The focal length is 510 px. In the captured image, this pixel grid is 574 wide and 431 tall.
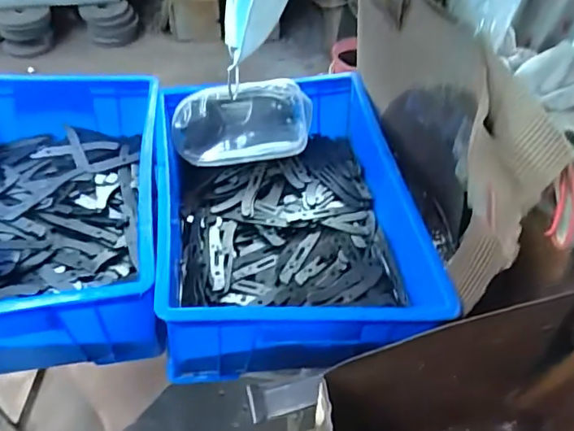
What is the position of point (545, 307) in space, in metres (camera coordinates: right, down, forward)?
(0.202, 0.072, 0.397)

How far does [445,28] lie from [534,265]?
26.3 centimetres

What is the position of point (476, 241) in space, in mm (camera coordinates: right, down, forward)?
(183, 25, 490)

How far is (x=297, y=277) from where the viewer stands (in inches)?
24.14

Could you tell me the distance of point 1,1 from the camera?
196.9 centimetres

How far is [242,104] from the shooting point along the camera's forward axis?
73.6 centimetres

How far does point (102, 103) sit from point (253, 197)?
274 mm

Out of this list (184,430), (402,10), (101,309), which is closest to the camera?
(101,309)

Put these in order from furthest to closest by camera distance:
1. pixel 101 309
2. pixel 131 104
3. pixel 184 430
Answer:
pixel 184 430 → pixel 131 104 → pixel 101 309

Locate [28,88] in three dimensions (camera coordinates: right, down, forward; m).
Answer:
(-0.368, -0.181, 0.721)

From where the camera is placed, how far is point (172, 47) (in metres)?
2.090

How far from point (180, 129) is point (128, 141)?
0.365 ft

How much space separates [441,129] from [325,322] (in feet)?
0.893

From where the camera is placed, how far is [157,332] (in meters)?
0.551

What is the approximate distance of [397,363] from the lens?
39.8 centimetres

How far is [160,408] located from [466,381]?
87.5cm

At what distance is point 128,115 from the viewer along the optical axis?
2.563 feet

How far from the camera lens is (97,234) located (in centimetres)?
66.1

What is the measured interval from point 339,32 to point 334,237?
157.9cm

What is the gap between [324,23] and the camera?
2.017 meters

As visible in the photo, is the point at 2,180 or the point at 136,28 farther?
the point at 136,28

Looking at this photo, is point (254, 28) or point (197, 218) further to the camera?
point (197, 218)

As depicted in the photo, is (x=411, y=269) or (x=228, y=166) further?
(x=228, y=166)
